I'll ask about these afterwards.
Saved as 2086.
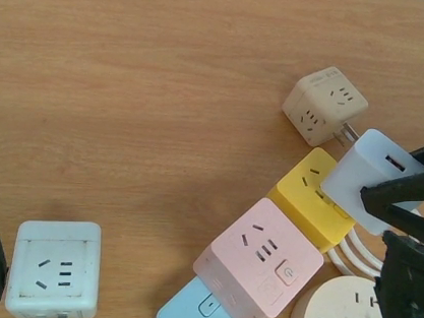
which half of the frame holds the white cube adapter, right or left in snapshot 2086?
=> right
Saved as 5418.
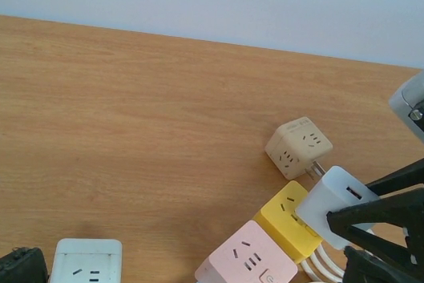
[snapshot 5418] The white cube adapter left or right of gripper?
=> right
